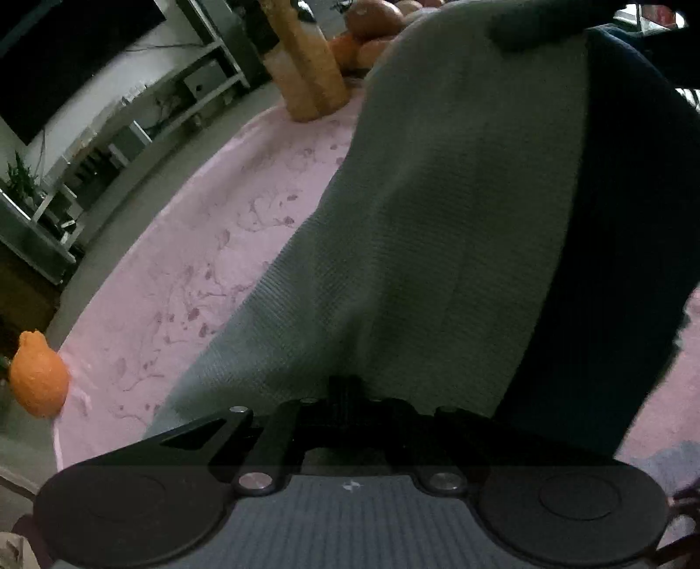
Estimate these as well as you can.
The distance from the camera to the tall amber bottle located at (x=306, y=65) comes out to 30.2 cm.
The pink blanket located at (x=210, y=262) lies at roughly 28.9 cm from the camera.
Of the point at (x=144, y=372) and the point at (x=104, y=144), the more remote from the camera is the point at (x=104, y=144).
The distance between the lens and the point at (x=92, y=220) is 151.9 cm.
